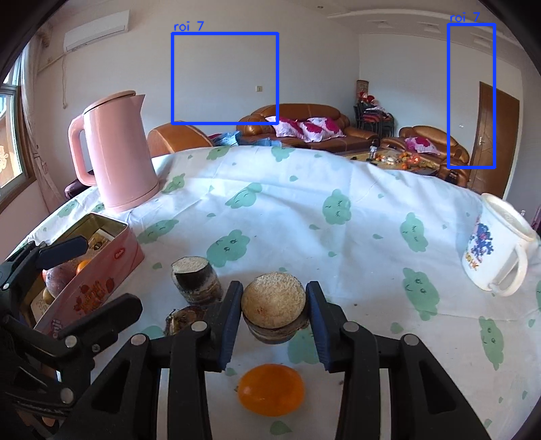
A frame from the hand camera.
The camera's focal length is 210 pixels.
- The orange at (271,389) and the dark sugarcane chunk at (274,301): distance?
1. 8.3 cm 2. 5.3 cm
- 2. 5.3 cm
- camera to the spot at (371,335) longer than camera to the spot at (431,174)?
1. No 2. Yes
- 1. No
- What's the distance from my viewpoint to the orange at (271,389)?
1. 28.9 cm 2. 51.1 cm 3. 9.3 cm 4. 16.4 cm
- 3. 9.3 cm
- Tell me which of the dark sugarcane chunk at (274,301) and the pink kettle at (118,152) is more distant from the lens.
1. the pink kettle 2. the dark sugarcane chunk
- 1. the pink kettle
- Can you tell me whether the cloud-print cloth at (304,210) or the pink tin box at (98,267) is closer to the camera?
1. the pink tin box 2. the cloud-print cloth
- 1. the pink tin box
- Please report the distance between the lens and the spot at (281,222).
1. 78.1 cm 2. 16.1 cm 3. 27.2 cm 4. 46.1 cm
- 3. 27.2 cm
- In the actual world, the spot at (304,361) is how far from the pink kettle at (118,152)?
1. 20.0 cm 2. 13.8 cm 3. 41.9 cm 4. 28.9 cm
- 3. 41.9 cm
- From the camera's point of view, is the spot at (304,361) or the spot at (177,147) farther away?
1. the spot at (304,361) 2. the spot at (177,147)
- 2. the spot at (177,147)
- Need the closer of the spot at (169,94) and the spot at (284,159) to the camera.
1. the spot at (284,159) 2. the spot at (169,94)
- 1. the spot at (284,159)
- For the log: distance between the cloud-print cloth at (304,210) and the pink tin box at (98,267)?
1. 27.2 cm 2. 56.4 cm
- 1. 27.2 cm
